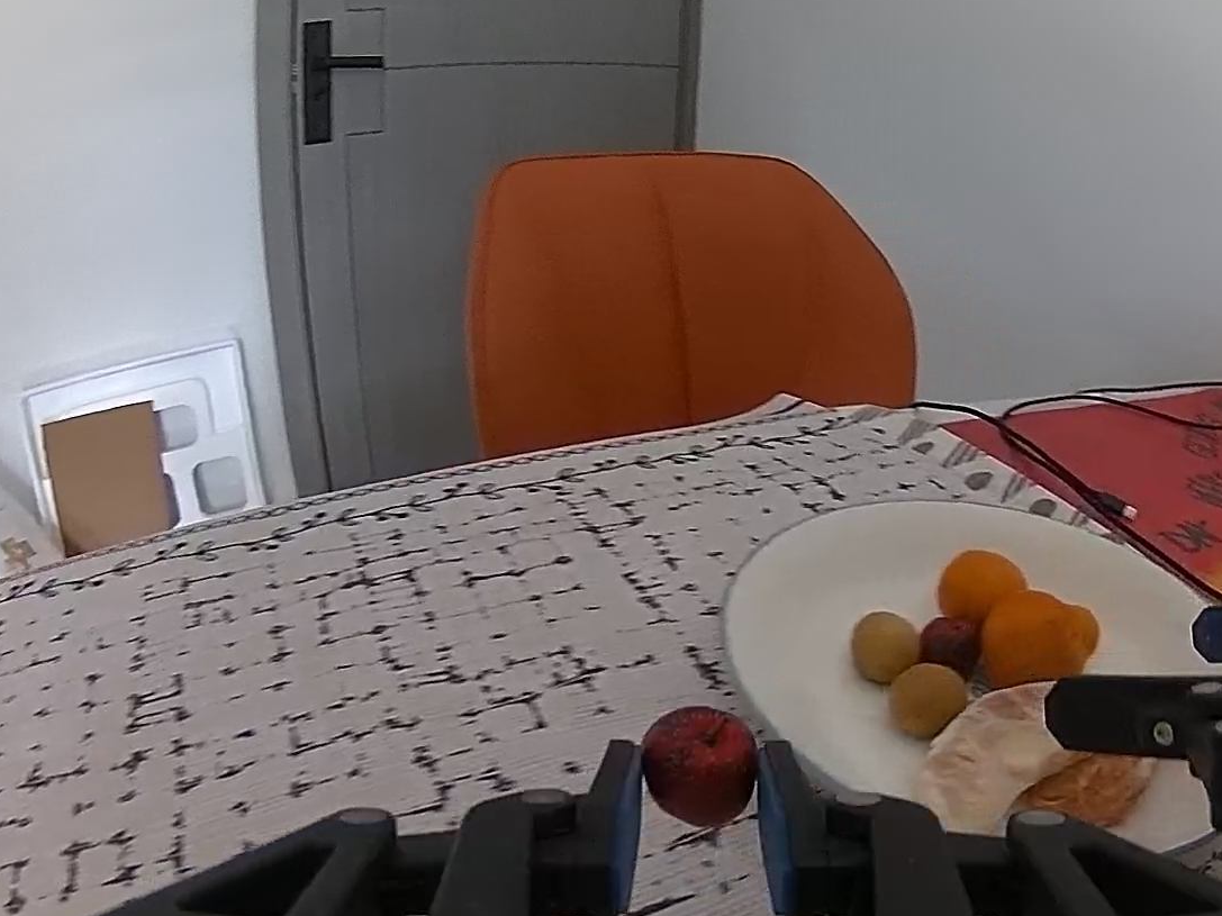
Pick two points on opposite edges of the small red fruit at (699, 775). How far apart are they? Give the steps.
Physical size ≈ 2.2 cm
Endpoints: (699, 706), (699, 827)
Size in the image = 827 - 706 = 121 px
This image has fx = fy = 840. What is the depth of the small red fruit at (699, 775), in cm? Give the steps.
Distance from the camera = focal length × physical size / size in the image = 840 × 2.2 / 121 = 15.3 cm
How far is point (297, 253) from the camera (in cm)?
134.0
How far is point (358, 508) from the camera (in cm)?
41.0
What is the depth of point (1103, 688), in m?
0.17
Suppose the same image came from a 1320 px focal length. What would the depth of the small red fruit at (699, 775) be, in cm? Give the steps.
Distance from the camera = focal length × physical size / size in the image = 1320 × 2.2 / 121 = 24.0 cm
